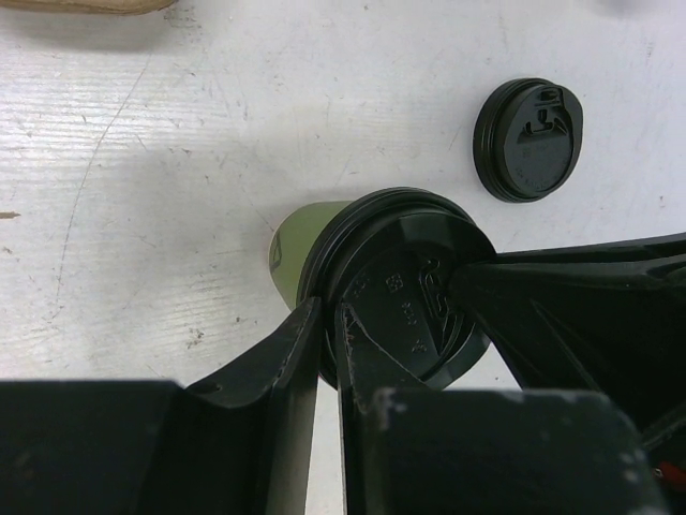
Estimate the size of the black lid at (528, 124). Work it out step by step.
Real span ≈ 8.6 cm
Endpoints: (524, 201), (531, 78)
Span in the image = √((531 − 524)² + (201 − 78)²) = 123 px
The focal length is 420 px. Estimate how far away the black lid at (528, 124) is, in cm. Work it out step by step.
Distance = focal length × real span ÷ span in the image = 420 × 8.6 ÷ 123 = 29.4 cm
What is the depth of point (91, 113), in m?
0.203
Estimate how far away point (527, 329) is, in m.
0.142
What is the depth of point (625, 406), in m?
0.117
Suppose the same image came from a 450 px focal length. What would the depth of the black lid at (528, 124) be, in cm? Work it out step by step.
Distance = focal length × real span ÷ span in the image = 450 × 8.6 ÷ 123 = 31.5 cm
